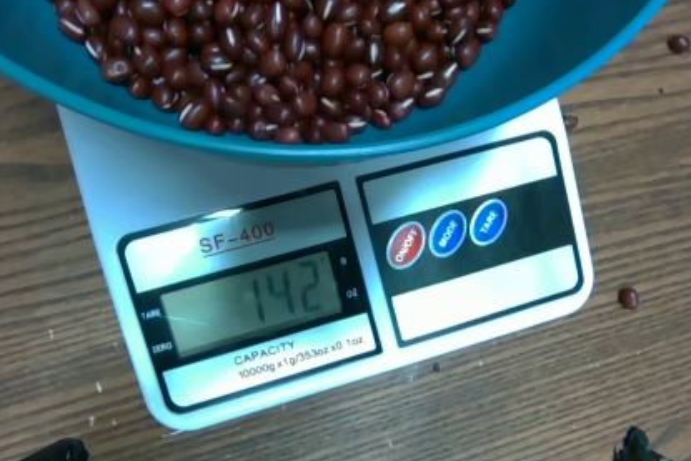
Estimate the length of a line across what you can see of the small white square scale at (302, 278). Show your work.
Actual span ≈ 15.1 cm
Edges: (105, 275), (568, 149)
Apparent span = √((568 − 105)² + (275 − 149)²) = 480 px
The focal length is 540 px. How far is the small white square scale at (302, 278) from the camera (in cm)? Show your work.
Distance = focal length × actual span / apparent span = 540 × 15.1 / 480 = 17.0 cm
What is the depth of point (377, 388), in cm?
18.7
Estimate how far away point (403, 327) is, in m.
0.174
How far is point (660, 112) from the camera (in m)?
0.208
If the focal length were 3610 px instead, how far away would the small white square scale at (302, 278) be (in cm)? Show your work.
Distance = focal length × actual span / apparent span = 3610 × 15.1 / 480 = 113.6 cm
